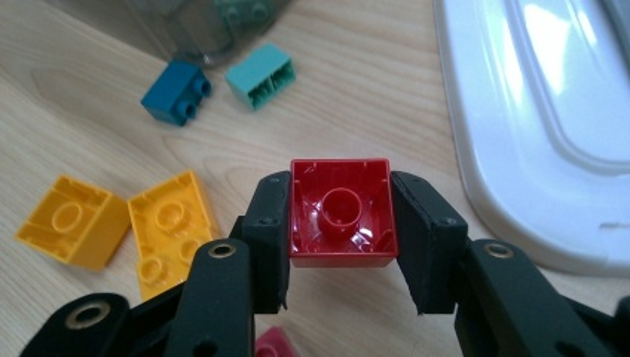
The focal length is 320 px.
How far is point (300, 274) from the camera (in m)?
0.13
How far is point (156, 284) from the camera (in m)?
0.12
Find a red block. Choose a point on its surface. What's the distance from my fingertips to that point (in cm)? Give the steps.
Where the fingertips would meet: pixel (339, 203), depth ≈ 11.2 cm
Red block: pixel (342, 211), depth ≈ 10.1 cm
Forward = object depth - fingertip depth = 10.1 - 11.2 = -1.1 cm
Right of the fingertips ≈ 0.0 cm
Down from the fingertips ≈ 0.2 cm
Total distance = sqrt(forward^2 + right^2 + down^2) = sqrt((-1.1)^2 + 0.0^2 + 0.2^2) = 1.1 cm
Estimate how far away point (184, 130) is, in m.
0.17
